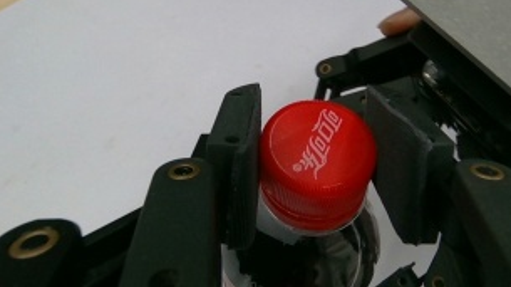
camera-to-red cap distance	9.0 centimeters
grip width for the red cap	2.8 centimeters
